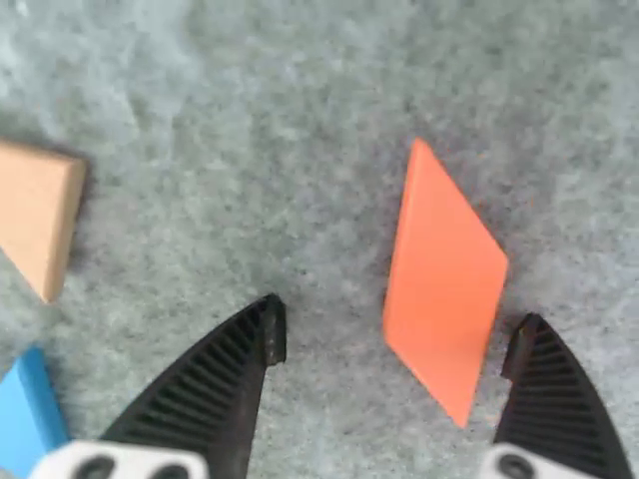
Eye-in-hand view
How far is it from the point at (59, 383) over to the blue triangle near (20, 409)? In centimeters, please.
1.1 cm

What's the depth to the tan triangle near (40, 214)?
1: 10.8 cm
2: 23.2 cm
1

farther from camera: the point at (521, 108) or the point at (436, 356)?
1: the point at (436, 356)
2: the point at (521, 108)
1

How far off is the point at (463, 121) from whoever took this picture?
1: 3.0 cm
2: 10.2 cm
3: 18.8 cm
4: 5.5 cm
2

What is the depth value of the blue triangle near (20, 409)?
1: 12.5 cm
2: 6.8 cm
1

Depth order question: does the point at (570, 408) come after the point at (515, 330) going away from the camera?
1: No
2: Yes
1

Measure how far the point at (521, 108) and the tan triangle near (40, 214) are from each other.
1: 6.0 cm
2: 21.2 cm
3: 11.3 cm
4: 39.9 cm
3

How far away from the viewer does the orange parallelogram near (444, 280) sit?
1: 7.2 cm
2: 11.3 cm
2

